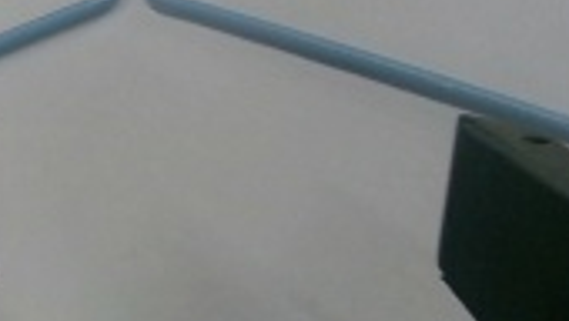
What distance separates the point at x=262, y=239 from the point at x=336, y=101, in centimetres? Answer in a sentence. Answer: The distance of the point at x=262, y=239 from the point at x=336, y=101 is about 4cm.
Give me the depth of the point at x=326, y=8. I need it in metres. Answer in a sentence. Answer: From the lens, the point at x=326, y=8 is about 0.19m away.
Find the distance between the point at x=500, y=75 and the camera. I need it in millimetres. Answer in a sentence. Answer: The point at x=500, y=75 has a depth from the camera of 188mm.
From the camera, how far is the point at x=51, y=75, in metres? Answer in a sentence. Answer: The estimated depth of the point at x=51, y=75 from the camera is 0.18m.
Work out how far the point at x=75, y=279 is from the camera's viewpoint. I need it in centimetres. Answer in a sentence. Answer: From where the picture was taken, the point at x=75, y=279 is about 17cm away.
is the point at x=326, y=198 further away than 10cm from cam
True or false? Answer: true
